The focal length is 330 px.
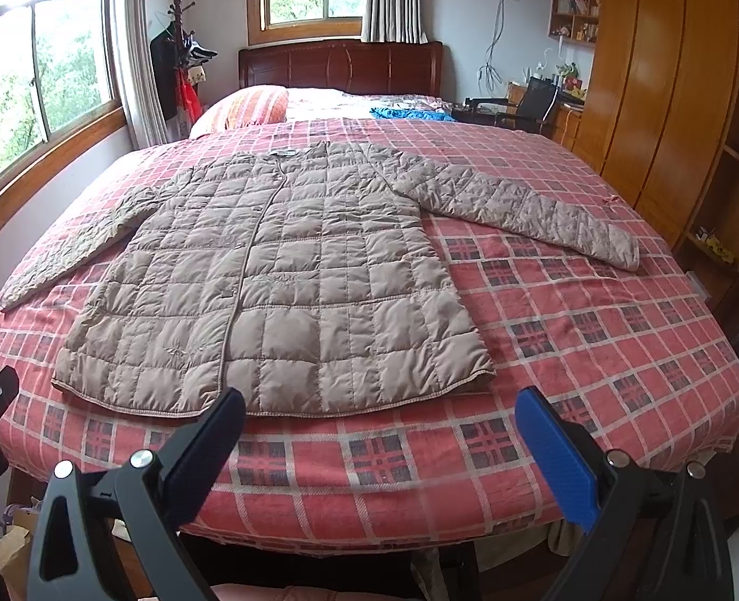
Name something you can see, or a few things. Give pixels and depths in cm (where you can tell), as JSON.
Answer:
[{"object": "red checked bedspread", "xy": [593, 335], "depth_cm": 32.6}, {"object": "striped orange pillow", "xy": [252, 108], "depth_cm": 140.4}, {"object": "blue cloth", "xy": [412, 113]}, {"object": "dark wooden headboard", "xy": [340, 68], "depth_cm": 230.0}]

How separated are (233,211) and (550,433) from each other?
50.5 cm

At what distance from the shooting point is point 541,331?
1.085ft

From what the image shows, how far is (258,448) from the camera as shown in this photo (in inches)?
9.52

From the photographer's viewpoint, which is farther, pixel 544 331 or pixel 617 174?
pixel 617 174

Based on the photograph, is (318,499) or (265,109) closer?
(318,499)

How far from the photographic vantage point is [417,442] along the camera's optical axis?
9.92 inches

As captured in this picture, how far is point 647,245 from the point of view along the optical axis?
1.508ft

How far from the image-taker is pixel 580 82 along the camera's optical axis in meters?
2.091

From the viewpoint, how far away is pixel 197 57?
1670 millimetres

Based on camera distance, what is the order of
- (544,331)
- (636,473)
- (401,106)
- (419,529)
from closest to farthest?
(636,473)
(419,529)
(544,331)
(401,106)

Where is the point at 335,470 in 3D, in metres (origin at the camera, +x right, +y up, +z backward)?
(-0.028, -0.134, -0.233)

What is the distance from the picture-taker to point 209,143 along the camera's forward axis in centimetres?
78.1

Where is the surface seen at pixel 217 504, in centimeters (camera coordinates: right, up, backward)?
(-12.3, -16.1, -20.3)

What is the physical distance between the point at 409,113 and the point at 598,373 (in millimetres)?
1940

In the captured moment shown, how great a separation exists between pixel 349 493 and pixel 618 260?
49.3 centimetres

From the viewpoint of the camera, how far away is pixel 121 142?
4.801 ft

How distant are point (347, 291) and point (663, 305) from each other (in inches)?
18.80
